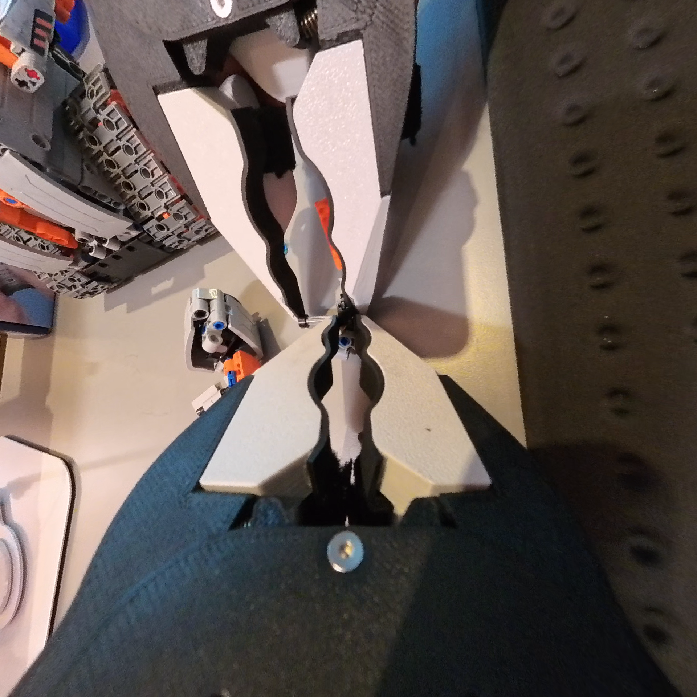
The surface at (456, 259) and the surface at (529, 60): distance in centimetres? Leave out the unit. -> 8.2
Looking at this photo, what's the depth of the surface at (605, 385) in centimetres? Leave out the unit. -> 10.0
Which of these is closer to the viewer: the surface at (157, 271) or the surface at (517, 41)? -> surface at (517, 41)
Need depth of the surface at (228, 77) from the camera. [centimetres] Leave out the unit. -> 10.2
